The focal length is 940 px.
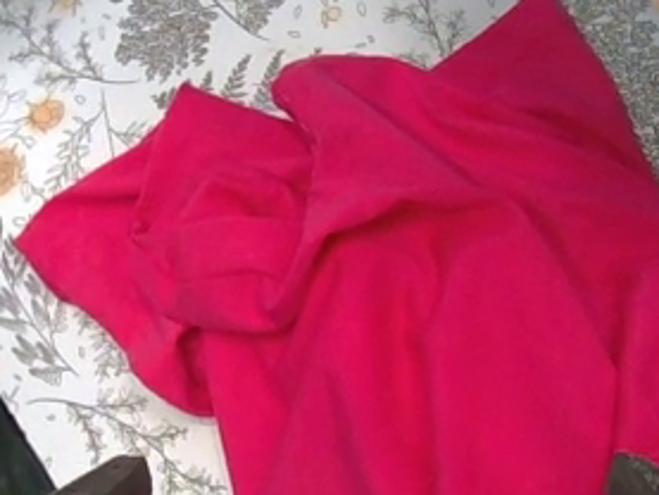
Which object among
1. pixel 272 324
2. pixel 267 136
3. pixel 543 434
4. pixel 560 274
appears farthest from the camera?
pixel 267 136

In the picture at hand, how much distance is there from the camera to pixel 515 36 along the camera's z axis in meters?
0.416

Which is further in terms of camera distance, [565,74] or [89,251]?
[89,251]

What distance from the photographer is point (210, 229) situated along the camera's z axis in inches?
15.51

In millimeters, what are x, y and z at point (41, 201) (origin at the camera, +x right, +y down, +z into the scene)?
(-145, -22, 489)

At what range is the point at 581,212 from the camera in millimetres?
368

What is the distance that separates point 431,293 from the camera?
349mm

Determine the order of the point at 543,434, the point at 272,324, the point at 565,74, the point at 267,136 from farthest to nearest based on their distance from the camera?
the point at 267,136
the point at 565,74
the point at 272,324
the point at 543,434

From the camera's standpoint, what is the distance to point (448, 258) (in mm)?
350

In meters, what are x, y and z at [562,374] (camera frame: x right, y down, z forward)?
(0.082, 0.045, 0.322)

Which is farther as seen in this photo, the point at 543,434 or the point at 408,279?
the point at 408,279

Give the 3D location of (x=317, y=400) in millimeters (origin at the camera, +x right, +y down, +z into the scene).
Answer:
(-4, 59, 354)

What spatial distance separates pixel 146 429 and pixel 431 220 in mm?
165

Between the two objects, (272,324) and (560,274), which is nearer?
(560,274)

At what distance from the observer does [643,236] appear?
35.6cm

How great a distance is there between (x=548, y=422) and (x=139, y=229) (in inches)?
8.40

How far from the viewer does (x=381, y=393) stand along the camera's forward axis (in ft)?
1.133

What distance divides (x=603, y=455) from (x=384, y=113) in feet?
0.539

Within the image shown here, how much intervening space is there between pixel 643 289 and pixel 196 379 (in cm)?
18.8

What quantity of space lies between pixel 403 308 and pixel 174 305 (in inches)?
4.10

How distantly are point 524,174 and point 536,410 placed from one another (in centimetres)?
10.8

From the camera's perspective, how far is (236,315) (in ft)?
1.245

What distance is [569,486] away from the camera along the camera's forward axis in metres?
0.309
